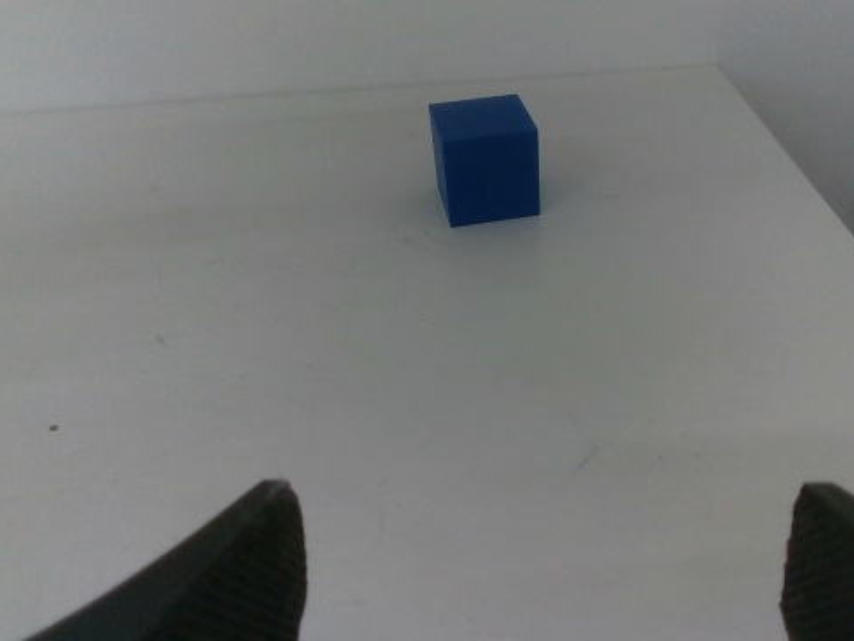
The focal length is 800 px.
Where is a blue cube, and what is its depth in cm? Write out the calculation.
Pixel: (488, 166)
Endpoints: (480, 98), (494, 220)
Size in the image = √((494 − 480)² + (220 − 98)²) = 123 px
Physical size ≈ 6.8 cm
Distance from the camera = focal length × physical size / size in the image = 800 × 6.8 / 123 = 44.2 cm
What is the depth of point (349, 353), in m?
0.36
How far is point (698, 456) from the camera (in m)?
0.30
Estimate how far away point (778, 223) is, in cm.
43.4
